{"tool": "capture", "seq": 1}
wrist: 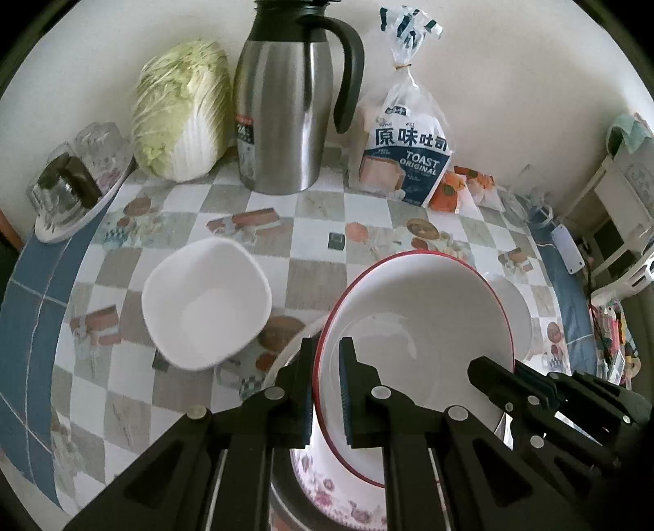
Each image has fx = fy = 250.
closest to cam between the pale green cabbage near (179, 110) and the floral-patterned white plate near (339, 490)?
It looks like the floral-patterned white plate is nearer.
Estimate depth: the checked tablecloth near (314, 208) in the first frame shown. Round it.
Close to 33 centimeters.
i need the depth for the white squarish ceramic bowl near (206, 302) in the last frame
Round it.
25 centimeters or so.
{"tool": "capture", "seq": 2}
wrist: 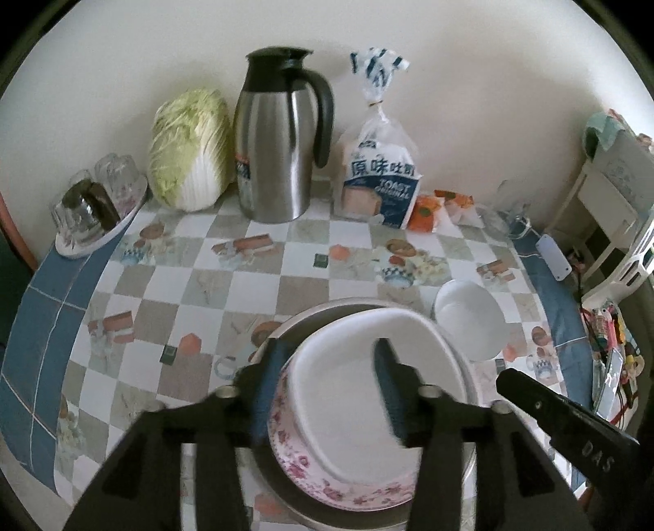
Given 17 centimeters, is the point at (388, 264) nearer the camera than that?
no
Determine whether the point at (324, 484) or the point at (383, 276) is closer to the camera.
It's the point at (324, 484).
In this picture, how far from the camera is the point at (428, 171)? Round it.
The point at (428, 171) sits about 48 centimeters away.
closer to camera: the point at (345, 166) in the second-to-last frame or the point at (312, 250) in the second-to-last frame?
The point at (312, 250) in the second-to-last frame is closer.
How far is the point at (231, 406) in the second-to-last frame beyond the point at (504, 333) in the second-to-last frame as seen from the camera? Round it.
9 centimeters, approximately.
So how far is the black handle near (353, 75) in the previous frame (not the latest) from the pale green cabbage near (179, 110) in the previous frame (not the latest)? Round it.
approx 20 centimeters
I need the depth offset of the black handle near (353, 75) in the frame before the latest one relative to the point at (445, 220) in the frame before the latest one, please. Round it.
Looks like -18 centimeters.
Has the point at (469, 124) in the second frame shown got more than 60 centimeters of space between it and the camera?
no
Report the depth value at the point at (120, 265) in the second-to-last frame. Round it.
25 centimeters.
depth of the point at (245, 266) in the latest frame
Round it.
Roughly 34 centimeters from the viewpoint.
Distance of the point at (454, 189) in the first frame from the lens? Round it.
The depth is 35 centimeters.
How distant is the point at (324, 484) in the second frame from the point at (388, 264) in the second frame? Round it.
Just about 30 centimeters.
